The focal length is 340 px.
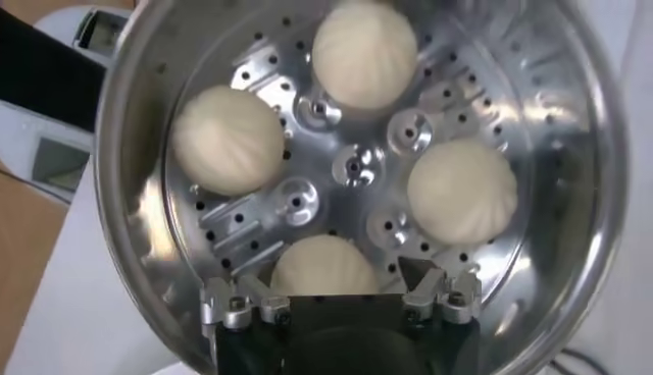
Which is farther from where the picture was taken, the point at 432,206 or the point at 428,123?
the point at 428,123

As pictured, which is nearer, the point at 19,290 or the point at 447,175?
the point at 447,175

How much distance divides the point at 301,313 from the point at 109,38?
1.209 metres

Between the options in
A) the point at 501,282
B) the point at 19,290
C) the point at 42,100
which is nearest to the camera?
the point at 501,282

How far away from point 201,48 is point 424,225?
0.675 feet

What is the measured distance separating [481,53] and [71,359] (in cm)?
51.6

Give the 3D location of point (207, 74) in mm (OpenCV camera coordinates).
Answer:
(-92, -90, 255)

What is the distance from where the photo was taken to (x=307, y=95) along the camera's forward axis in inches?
10.14

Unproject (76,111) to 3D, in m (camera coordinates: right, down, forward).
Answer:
(-0.590, -0.191, 0.775)

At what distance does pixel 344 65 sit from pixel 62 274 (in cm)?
39.6

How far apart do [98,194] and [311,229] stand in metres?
0.134

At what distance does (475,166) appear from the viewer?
217mm

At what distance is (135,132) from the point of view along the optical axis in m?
0.203

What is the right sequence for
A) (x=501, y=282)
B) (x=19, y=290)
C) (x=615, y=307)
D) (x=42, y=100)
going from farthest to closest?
(x=19, y=290), (x=42, y=100), (x=615, y=307), (x=501, y=282)

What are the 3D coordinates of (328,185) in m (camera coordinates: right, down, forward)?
(-0.001, -0.006, 0.250)

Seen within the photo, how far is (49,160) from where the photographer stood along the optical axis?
2.983 feet

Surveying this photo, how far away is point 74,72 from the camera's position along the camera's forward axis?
0.745 meters

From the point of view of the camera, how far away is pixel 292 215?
250 mm

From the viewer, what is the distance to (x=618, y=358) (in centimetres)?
33.2

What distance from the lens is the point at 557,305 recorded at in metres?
0.190

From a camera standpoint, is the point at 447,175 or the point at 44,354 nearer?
the point at 447,175

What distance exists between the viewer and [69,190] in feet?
3.031

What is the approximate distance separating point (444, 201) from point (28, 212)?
1.401 metres
